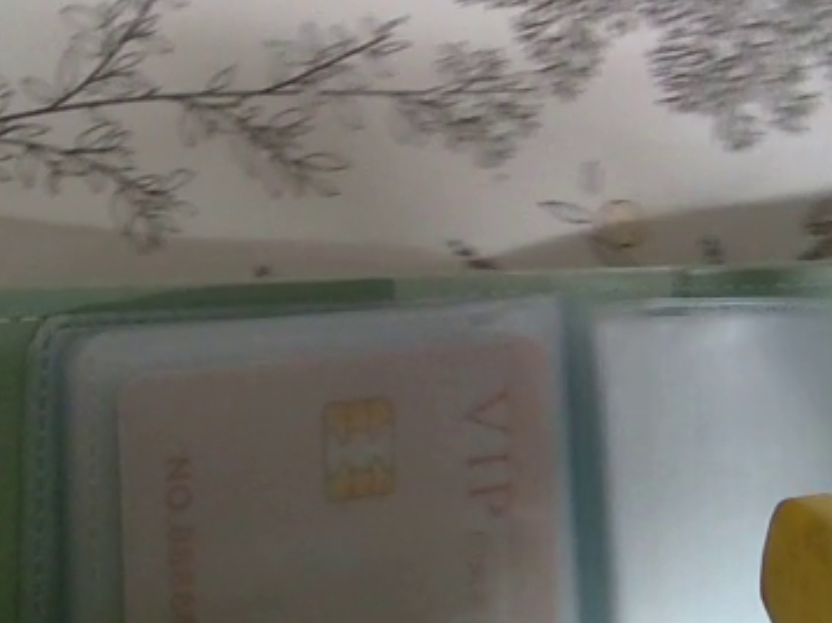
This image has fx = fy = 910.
Sighting down the gripper, is the sage-green folding wallet at [672, 387] within 1 inch of that line? Answer in JSON. Answer: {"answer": false}
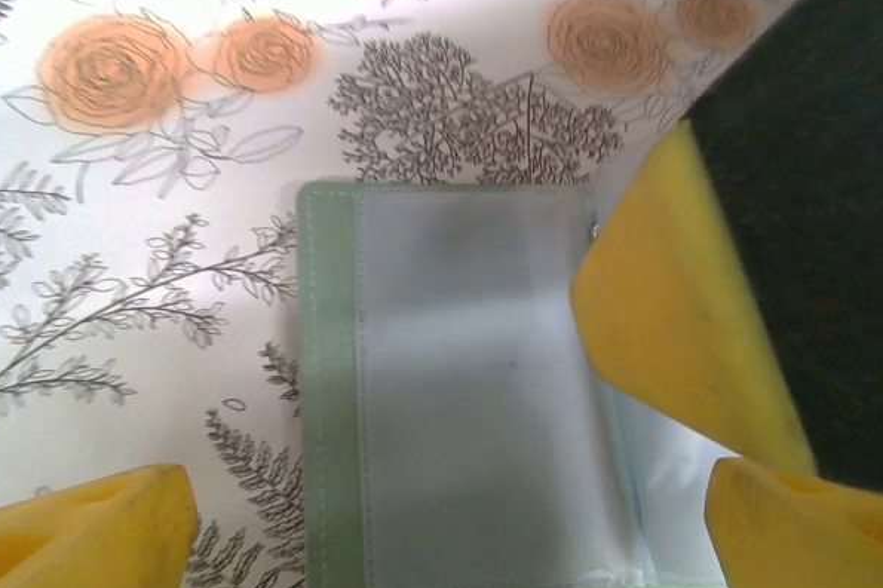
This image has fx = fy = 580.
Sighting down the gripper, is the sage-green card holder at [488, 489] within 2 inches of that line? Answer in JSON. Answer: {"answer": true}
